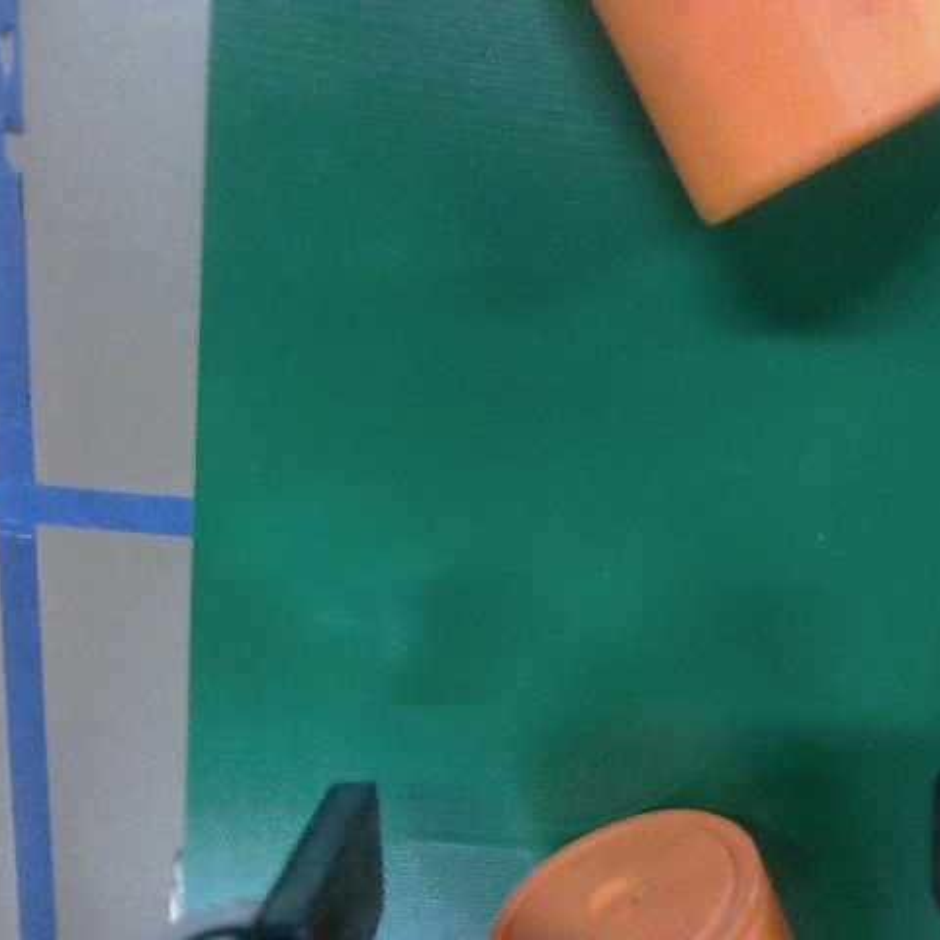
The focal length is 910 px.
Depth aside, aligning with the orange cylinder located at (x=760, y=89) needs a move of 0 inches to the right and 4 inches up.
